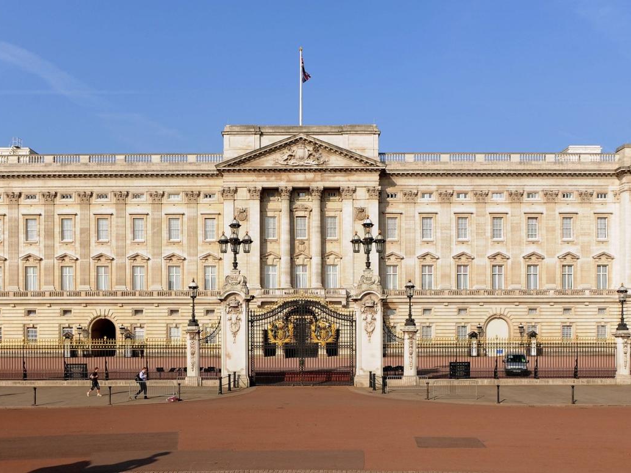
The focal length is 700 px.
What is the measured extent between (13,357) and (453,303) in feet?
117

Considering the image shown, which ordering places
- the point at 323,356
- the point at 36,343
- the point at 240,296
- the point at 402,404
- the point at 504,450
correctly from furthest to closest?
the point at 36,343 > the point at 323,356 > the point at 240,296 > the point at 402,404 > the point at 504,450

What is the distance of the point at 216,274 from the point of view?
62.3 m

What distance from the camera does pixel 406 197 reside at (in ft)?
206

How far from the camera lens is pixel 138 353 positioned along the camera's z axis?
55.9 metres

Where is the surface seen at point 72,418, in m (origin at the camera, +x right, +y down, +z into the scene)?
(-9.02, 6.76, 25.81)

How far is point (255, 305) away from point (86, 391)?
26.6 m

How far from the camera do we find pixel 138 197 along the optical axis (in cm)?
6287

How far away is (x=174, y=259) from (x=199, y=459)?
44.4m

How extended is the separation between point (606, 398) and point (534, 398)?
3179mm

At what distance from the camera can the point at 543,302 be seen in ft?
203

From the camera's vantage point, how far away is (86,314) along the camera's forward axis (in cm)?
6133

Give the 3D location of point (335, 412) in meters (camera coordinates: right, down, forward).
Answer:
(0.73, 6.63, 26.35)

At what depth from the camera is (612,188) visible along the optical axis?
62967 mm

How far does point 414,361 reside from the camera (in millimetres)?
34846

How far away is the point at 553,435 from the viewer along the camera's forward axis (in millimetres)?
22188

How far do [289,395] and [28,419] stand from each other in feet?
35.9

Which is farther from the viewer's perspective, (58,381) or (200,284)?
(200,284)

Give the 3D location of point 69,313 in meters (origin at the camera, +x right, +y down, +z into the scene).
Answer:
(-21.76, 6.83, 61.52)

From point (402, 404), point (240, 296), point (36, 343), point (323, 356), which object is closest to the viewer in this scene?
point (402, 404)

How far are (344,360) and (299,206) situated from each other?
19397 millimetres

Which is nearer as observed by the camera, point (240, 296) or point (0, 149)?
point (240, 296)

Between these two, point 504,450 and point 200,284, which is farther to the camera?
point 200,284
